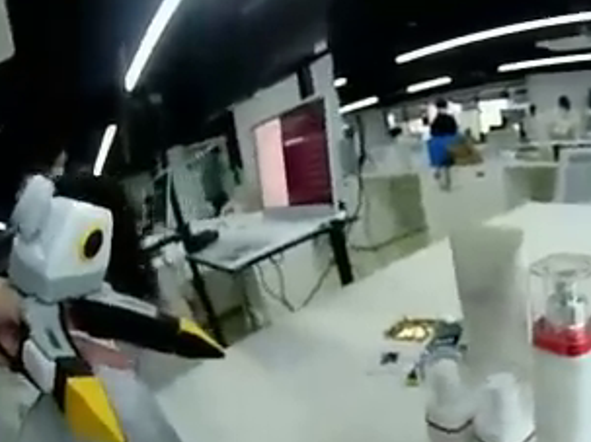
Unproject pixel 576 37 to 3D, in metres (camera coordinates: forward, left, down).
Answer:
(4.482, -3.543, -2.902)

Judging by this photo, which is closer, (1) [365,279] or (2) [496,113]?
(1) [365,279]

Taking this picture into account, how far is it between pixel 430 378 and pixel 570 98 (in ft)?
20.062

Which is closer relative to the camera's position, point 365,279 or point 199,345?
point 199,345

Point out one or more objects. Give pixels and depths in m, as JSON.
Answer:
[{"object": "white pump bottle", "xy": [566, 363], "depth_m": 0.175}]

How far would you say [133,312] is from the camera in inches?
12.57

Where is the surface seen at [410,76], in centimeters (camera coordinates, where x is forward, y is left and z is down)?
(543.0, -143.9, -207.8)

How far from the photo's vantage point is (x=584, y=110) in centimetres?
462.2

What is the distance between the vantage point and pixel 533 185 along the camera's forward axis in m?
2.370

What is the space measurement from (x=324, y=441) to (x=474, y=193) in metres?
2.757

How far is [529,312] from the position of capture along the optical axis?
0.699ft

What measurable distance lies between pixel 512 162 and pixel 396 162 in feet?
3.944

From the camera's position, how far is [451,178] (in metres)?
2.935

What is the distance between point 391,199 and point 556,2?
307.7 cm

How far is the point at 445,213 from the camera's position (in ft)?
10.113

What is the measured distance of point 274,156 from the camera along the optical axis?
99.1cm

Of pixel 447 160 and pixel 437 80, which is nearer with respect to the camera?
pixel 447 160

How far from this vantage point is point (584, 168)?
1542 mm
